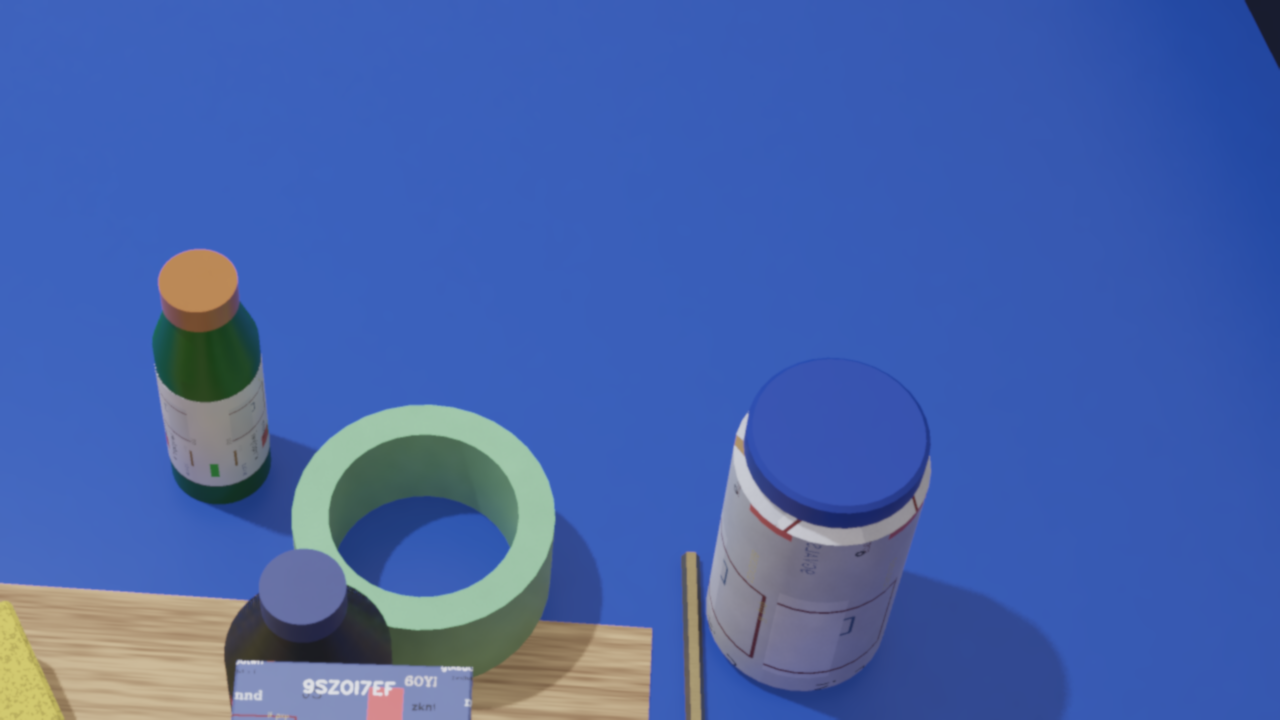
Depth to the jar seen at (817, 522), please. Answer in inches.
36.2 inches

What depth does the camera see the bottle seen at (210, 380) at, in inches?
38.7 inches

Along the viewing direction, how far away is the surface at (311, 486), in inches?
39.7 inches

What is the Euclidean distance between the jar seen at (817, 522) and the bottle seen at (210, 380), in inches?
9.7 inches

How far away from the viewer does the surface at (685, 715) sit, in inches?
39.9 inches

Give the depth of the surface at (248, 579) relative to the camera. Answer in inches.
40.9 inches

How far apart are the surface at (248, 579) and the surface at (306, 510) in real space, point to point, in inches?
2.2 inches

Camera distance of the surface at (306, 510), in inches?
39.5 inches

